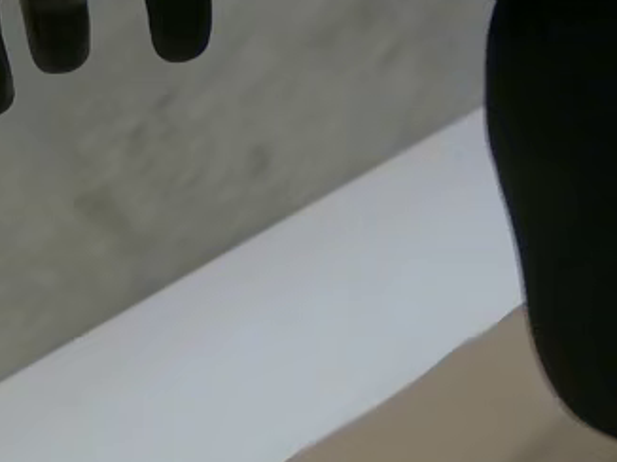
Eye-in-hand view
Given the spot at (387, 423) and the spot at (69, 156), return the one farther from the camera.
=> the spot at (69, 156)
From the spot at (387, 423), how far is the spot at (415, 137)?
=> 59 cm
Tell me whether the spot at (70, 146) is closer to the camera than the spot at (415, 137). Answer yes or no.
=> yes
